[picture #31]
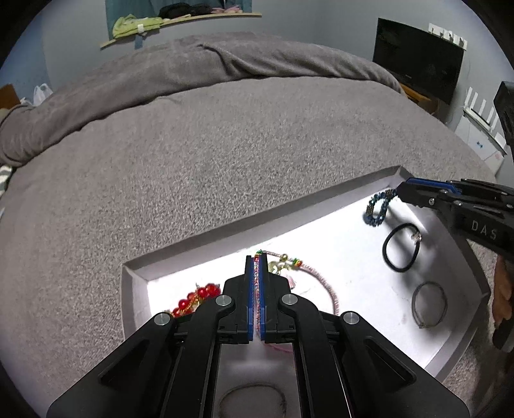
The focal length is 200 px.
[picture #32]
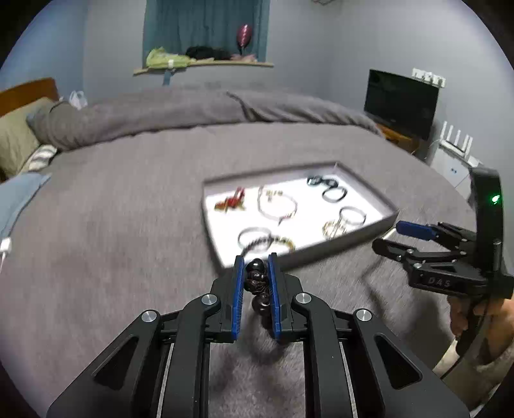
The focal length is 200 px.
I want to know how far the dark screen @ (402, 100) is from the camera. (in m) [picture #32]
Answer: 1.058m
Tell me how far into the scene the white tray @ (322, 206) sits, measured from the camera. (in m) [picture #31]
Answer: 0.168m
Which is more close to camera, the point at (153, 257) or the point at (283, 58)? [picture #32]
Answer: the point at (153, 257)
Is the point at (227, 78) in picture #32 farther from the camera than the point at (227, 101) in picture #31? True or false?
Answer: true
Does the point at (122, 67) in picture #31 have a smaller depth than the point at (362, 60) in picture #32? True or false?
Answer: true
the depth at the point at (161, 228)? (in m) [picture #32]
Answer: 0.279m
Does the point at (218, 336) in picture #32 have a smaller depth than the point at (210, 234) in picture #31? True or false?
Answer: true
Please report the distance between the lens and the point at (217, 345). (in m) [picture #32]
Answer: 0.149m
